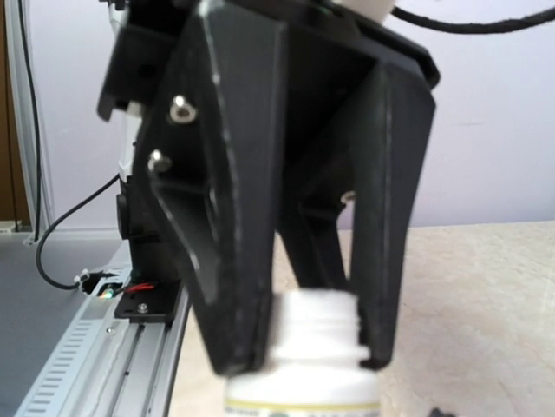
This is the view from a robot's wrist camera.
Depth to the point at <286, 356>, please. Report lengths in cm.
About 8.0 cm.

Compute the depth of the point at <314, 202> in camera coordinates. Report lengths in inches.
I'd estimate 5.6 in.

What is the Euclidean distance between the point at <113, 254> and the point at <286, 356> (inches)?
25.0 in or so.

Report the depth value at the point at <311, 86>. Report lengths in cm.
Roughly 12.1 cm from the viewpoint.

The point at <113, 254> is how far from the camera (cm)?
66.1 cm from the camera.

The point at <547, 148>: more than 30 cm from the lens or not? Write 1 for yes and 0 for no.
1

